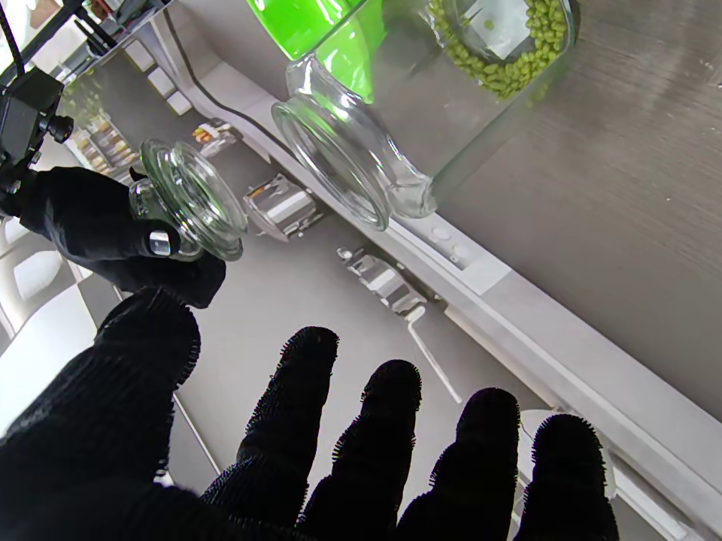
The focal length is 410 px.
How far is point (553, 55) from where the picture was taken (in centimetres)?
23.3

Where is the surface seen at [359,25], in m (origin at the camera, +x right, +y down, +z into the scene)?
(-0.002, -0.126, 0.216)

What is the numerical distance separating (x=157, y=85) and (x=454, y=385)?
919 mm

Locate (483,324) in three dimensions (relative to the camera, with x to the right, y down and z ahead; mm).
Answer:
(146, 66, 505)

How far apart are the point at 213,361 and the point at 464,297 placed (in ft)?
1.166

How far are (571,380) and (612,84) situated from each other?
322mm

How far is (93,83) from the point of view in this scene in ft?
3.222

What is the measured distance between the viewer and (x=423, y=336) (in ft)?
1.694

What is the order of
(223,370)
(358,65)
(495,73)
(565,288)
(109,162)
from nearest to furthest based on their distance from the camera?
1. (358,65)
2. (495,73)
3. (565,288)
4. (223,370)
5. (109,162)

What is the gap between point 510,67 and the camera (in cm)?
27.3

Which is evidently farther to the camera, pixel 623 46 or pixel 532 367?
pixel 532 367

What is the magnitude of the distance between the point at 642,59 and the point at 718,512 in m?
0.398

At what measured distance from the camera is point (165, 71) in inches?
36.90

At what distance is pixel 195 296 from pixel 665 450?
1.506ft

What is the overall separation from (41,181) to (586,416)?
20.75 inches

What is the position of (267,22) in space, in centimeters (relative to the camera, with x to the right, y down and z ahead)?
(-7.9, -20.7, 34.6)

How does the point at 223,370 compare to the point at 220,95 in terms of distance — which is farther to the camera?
the point at 220,95

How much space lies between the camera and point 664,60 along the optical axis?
0.207 m

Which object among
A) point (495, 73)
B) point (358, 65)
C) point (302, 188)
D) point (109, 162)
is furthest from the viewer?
point (109, 162)

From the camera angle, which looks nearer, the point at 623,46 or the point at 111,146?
the point at 623,46

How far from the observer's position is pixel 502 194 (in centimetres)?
42.6

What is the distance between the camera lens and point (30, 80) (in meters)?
0.228

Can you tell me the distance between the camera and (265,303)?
595mm
